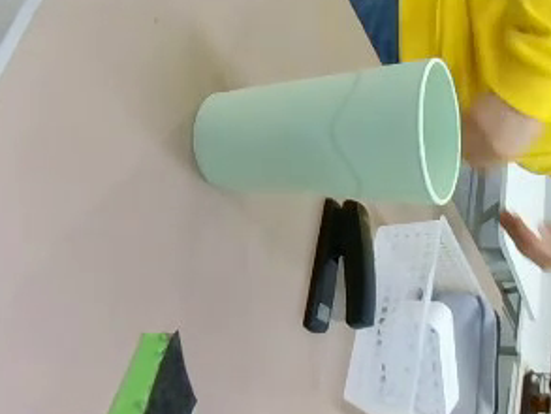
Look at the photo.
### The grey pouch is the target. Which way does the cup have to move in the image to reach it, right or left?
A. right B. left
A

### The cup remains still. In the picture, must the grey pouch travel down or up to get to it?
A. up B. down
A

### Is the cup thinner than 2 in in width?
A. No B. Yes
A

